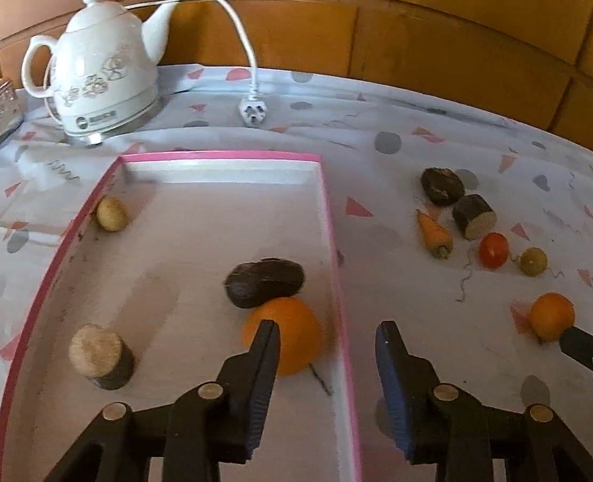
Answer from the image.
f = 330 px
Roughly how far is the surface at x=433, y=250 from the surface at x=295, y=30 in the actual scene in centimetres? Roughly is fine. Say it as you would aloud. -> Thirty-seven centimetres
Which is more close to camera, the surface at x=510, y=357 or the surface at x=433, y=250? -> The surface at x=510, y=357
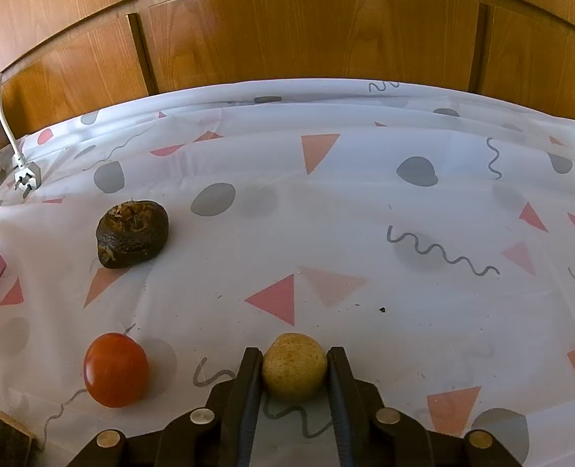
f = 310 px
Roughly how far is the surface at x=290, y=174 from the surface at x=259, y=66 in the actual scene in centimetres? Roughly is fine. Say it as you would aloud. -> Eighteen centimetres
Which is more close to camera, the surface at x=259, y=66 or the surface at x=290, y=174? -> The surface at x=290, y=174
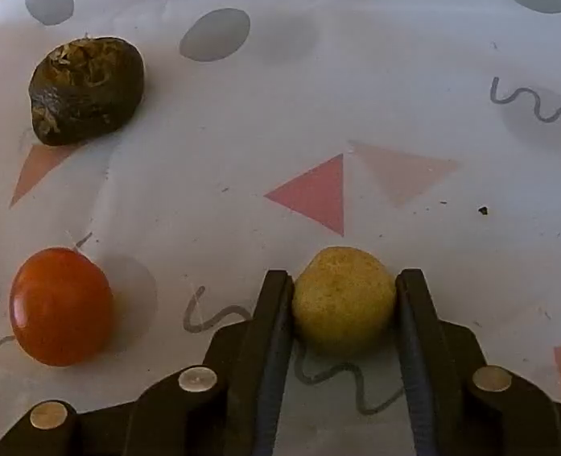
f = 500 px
Roughly how far is the surface at x=218, y=177 from the surface at x=442, y=246 in the actual scene in centimetres? Roughly is fine. Say it as you would aloud. -> Seven centimetres
Which is more close to camera, the surface at x=198, y=45 or the surface at x=442, y=246? -> The surface at x=442, y=246
